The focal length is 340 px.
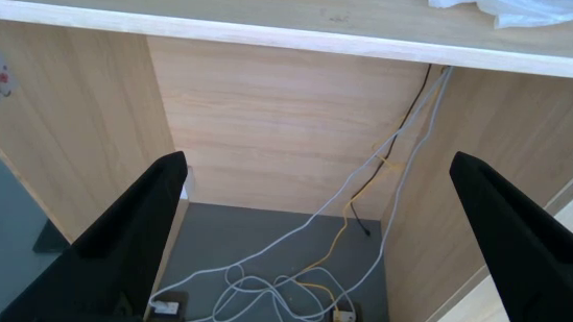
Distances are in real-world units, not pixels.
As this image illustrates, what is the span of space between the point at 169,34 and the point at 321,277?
106.0 centimetres

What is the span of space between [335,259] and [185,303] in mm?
531

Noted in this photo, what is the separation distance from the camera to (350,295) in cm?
116.6

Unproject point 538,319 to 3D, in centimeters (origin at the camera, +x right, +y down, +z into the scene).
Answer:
(6.2, 3.9, 8.3)

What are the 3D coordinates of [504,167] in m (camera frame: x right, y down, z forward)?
(0.389, 0.012, 0.613)

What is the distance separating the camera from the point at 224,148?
1.168 m

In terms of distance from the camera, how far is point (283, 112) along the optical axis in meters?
1.040

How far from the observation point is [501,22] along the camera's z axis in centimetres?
30.3

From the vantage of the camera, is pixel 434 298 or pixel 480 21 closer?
pixel 480 21

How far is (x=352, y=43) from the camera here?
0.946 ft

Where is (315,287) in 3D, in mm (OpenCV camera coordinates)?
(101, 433, 1178)

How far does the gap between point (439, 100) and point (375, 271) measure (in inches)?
25.26

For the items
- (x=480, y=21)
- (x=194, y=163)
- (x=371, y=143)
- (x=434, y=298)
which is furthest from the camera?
(x=194, y=163)

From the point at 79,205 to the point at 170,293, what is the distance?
0.564 m

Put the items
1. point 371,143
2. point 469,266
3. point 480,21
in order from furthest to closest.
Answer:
point 371,143
point 469,266
point 480,21

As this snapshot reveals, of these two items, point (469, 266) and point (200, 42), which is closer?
point (469, 266)

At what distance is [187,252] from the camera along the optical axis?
1253 millimetres

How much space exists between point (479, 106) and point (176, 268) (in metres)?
1.044

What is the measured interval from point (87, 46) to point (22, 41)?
0.154 metres

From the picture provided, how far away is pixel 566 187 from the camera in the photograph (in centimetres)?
46.6

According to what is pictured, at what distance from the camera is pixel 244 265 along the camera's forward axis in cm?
122.6

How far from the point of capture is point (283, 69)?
941 millimetres

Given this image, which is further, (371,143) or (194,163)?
(194,163)
